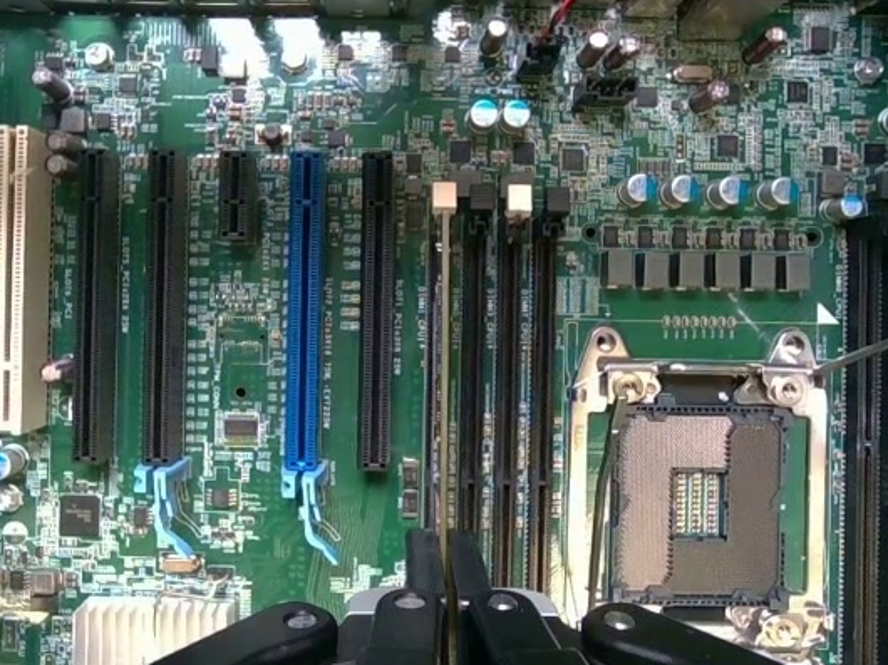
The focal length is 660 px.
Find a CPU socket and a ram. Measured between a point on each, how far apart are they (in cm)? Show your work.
CPU socket: pixel (691, 474), depth ≈ 19.3 cm
Ram: pixel (436, 394), depth ≈ 19.4 cm
Gap in the image plane ≈ 7.9 cm
Depth gap = 19.4 − 19.3 = 0.1 cm
Distance = √(gap in the image plane² + depth gap²) = √(7.9² + 0.1²) = 7.9 cm
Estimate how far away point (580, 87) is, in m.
0.192
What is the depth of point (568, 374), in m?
0.195
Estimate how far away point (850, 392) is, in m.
0.195
